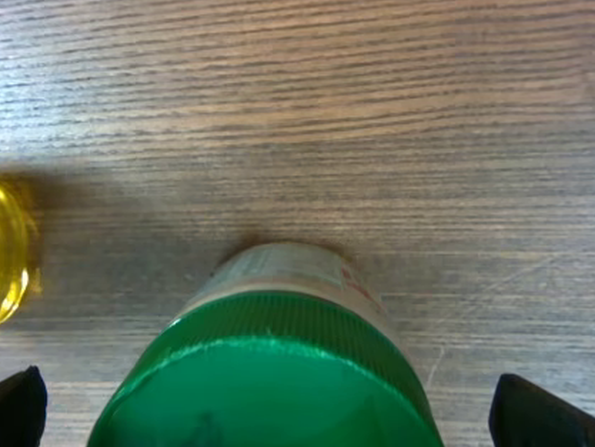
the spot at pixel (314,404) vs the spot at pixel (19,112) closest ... the spot at pixel (314,404)
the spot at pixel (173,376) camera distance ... 7.4 cm
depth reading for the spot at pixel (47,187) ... 15.6 cm
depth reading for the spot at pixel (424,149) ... 15.0 cm
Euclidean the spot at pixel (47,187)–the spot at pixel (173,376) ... 11.3 cm
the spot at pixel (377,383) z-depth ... 7.3 cm
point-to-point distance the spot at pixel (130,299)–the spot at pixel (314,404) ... 10.7 cm
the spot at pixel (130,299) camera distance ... 16.1 cm
